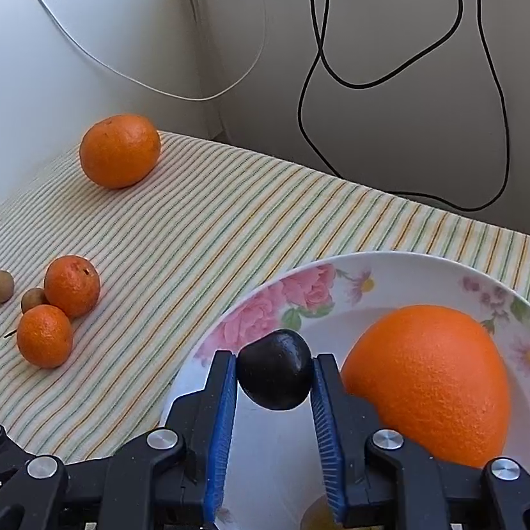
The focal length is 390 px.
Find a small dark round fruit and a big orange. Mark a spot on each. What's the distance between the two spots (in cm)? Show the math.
Small dark round fruit: pixel (275, 364), depth ≈ 10.9 cm
Big orange: pixel (431, 373), depth ≈ 10.5 cm
Gap in the image plane ≈ 4.6 cm
Depth gap = 10.9 − 10.5 = 0.4 cm
Distance = √(gap in the image plane² + depth gap²) = √(4.6² + 0.4²) = 4.6 cm
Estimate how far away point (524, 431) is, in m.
0.13
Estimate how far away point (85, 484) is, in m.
0.06
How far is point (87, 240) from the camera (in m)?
0.28
